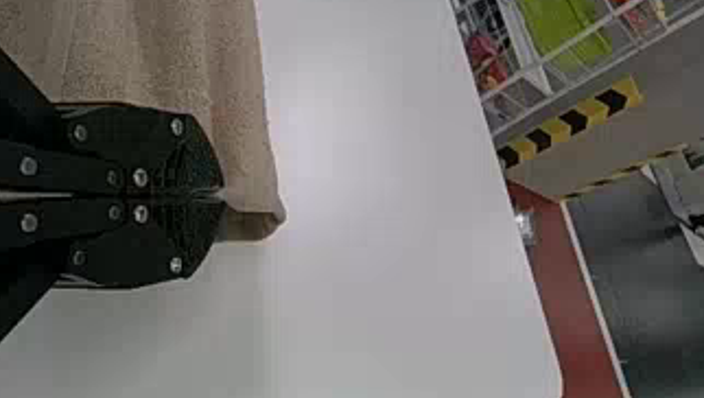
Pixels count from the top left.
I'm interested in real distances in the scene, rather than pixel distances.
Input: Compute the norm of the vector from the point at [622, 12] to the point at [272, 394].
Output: 5.2 ft
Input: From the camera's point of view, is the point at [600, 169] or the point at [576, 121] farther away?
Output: the point at [600, 169]
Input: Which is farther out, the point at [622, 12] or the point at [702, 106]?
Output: the point at [702, 106]
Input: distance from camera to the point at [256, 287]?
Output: 1.0 ft
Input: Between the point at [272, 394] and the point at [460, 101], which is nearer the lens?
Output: the point at [272, 394]
